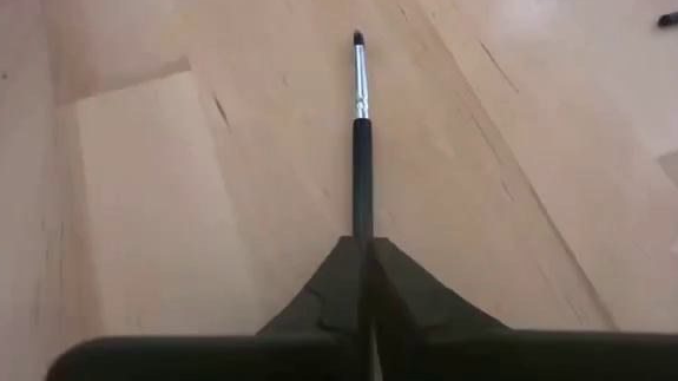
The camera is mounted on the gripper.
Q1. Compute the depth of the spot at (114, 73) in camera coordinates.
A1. 10.9 cm

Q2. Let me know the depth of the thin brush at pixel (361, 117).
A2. 10.9 cm

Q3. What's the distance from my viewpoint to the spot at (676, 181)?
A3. 11.5 cm

